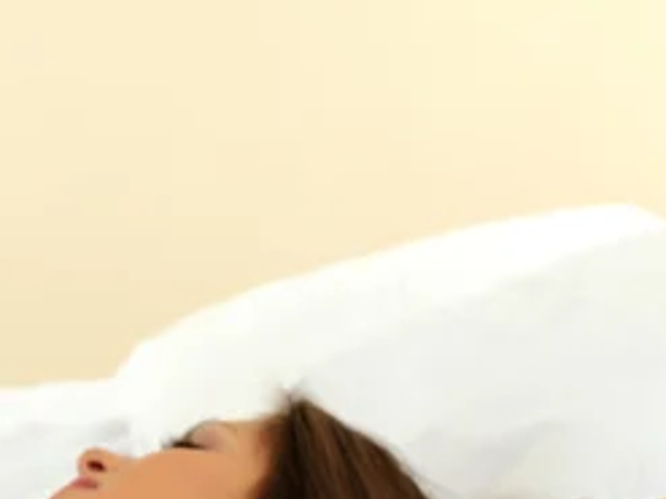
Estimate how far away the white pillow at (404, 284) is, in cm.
287.3
